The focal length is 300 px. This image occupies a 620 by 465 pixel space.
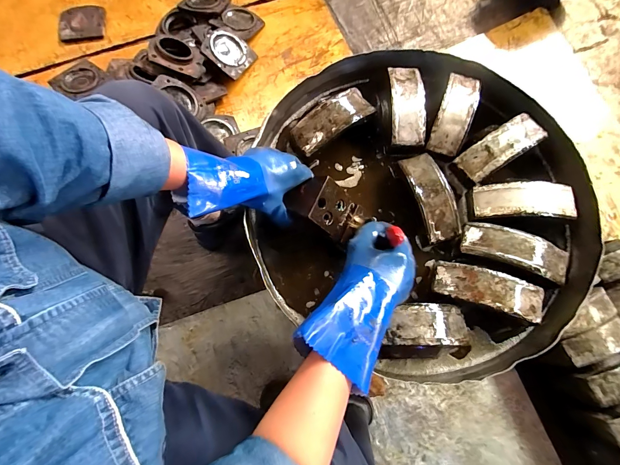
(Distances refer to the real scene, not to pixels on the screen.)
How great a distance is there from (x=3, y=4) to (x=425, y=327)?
6.741ft

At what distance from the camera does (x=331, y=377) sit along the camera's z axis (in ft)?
1.029

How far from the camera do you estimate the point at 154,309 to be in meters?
0.451

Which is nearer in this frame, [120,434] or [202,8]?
[120,434]

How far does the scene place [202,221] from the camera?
772 mm

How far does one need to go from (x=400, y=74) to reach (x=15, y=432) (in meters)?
0.658

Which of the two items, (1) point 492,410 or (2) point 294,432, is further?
(1) point 492,410

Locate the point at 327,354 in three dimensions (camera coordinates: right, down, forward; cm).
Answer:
(1.8, 12.7, 31.5)

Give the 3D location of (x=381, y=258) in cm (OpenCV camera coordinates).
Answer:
(8.8, 3.2, 37.4)

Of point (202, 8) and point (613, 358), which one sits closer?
point (613, 358)

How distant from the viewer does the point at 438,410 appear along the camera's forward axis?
755 millimetres

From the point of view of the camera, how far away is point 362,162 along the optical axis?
583 millimetres

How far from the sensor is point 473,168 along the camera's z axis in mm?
539

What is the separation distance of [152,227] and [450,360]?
21.38 inches

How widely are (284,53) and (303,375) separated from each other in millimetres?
1135

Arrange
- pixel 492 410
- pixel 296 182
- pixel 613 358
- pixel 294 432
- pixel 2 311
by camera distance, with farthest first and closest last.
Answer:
pixel 492 410 > pixel 613 358 > pixel 296 182 > pixel 294 432 > pixel 2 311

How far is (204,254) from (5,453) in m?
0.738

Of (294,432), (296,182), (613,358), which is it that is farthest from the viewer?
(613,358)

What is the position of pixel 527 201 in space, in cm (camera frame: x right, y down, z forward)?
(35.9, -5.1, 50.0)

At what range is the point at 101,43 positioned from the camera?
3.797ft

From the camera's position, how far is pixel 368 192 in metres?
0.573

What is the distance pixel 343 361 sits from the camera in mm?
318

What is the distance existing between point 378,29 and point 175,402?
1.314 meters
